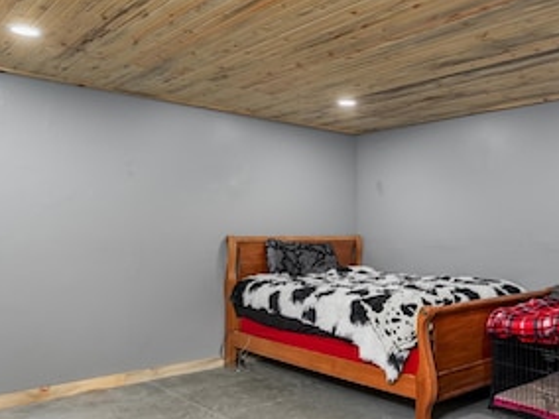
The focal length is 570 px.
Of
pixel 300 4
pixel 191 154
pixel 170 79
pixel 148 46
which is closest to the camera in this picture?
pixel 300 4

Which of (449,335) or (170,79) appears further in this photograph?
(170,79)

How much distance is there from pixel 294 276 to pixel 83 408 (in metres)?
2.04

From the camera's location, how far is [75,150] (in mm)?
4623

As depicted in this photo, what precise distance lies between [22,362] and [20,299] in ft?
1.47

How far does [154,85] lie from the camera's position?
4538 millimetres

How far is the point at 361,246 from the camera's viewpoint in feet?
20.2

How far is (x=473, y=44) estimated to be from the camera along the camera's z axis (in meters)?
3.24

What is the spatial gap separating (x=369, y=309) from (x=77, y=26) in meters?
2.43

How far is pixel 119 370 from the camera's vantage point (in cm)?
468

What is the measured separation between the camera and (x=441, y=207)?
531 cm

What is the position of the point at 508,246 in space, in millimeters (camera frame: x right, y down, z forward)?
(1978, 323, 4695)

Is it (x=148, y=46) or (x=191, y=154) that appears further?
(x=191, y=154)

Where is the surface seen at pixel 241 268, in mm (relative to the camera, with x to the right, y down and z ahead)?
(-327, 551, 5331)

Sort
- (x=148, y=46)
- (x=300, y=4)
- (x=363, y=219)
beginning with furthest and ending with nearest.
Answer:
(x=363, y=219) → (x=148, y=46) → (x=300, y=4)

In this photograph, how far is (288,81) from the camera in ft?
13.9

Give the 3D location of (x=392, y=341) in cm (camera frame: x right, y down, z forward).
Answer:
(73, 84, 355)

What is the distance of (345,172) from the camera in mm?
6275

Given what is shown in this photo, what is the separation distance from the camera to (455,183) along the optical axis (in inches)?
204

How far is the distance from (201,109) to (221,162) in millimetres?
501

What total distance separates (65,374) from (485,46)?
12.3ft

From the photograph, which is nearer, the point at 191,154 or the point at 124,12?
the point at 124,12

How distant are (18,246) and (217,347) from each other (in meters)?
1.86
